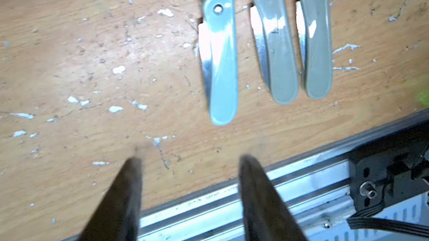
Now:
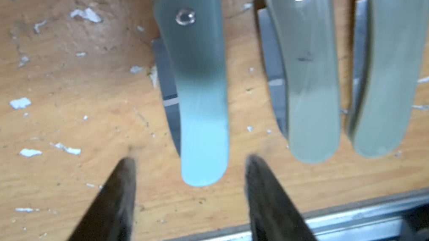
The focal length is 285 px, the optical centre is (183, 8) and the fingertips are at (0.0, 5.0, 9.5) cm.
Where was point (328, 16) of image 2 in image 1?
[284, 11]
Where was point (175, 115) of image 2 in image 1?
[209, 71]
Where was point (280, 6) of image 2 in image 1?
[261, 4]
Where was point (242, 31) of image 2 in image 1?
[243, 21]
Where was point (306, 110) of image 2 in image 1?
[278, 65]
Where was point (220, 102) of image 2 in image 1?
[233, 61]
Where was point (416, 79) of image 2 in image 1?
[332, 47]
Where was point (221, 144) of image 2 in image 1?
[233, 90]
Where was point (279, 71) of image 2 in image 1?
[263, 41]
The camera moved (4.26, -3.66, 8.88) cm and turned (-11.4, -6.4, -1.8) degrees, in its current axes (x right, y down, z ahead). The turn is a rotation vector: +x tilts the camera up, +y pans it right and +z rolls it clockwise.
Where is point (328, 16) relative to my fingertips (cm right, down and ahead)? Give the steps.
Match in image 1: (284, 11)
Lens distortion: small
Without the rotation = (284, 11) rotated by (11.4, 6.4, 1.8) degrees = (324, -44)
Disparity in y = -44 - 16 = -60 px
Pixels from centre = -44 - 8 = -52 px
Depth = (focal length · move down - pixels from centre · move ahead) / disparity = (285 · (-3.66) - (-52) · 8.88) / (-60) = (-1043.1 - (-461.76)) / (-60) = -581.34 / (-60) = 9.7 cm
Right of the camera = (x - centre x) · depth / focal length = (328 - 183) · 9.7 / 285 = 4.9 cm
Down from the camera = (y - centre y) · depth / focal length = (16 - 8) · 9.7 / 285 = 0.3 cm
Offset = (right, down, depth) - fingertips = (4.9, 0.3, 9.7) - (0.0, 5.0, 9.5) = (4.9, -4.7, 0.2) cm
Between the fingers? no
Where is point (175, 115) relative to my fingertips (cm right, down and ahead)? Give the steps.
Match in image 1: (209, 71)
Lens distortion: small
Without the rotation = (209, 71) rotated by (11.4, 6.4, 1.8) degrees = (240, 15)
Disparity in y = 15 - 115 = -100 px
Pixels from centre = 15 - 8 = 7 px
Depth = (focal length · move down - pixels from centre · move ahead) / disparity = (285 · (-3.66) - 7 · 8.88) / (-100) = (-1043.1 - 62.16) / (-100) = -1105.26 / (-100) = 11.1 cm
Right of the camera ≈ -0.3 cm
Down from the camera ≈ 3.9 cm
Offset = (right, down, depth) - fingertips = (-0.3, 3.9, 11.1) - (0.0, 5.0, 9.5) = (-0.3, -1.1, 1.6) cm
Between the fingers? no
